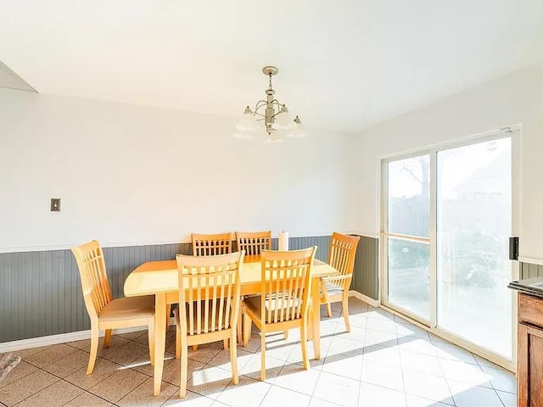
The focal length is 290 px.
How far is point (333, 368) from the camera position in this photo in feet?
7.62

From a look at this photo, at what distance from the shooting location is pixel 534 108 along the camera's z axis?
213cm

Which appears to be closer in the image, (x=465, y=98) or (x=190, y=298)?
(x=190, y=298)

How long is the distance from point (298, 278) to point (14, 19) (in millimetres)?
2405

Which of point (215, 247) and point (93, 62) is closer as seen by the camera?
point (93, 62)

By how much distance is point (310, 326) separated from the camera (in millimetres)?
2688

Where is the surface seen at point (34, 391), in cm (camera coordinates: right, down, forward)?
(-169, 134, 205)

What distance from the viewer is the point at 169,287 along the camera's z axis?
2.08 meters

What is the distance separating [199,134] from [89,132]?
3.59 ft

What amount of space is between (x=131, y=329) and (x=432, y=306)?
3167 millimetres

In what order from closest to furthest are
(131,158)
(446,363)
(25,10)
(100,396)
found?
(25,10)
(100,396)
(446,363)
(131,158)

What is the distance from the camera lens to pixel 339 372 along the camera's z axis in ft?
7.43

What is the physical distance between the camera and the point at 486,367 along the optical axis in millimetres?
2338

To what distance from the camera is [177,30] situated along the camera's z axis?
1735 millimetres

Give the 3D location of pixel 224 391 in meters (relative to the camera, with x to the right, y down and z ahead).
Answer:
(-0.34, 1.34, 2.05)

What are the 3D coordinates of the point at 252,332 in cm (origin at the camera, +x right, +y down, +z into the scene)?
(-20, 135, 301)

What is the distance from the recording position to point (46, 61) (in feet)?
6.97

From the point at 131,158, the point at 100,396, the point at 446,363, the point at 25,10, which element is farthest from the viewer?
the point at 131,158

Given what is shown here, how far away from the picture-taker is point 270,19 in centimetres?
163

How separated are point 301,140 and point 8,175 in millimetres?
3106

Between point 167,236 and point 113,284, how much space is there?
0.71m

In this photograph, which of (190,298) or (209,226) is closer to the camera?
(190,298)

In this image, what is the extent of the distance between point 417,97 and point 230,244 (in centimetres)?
247
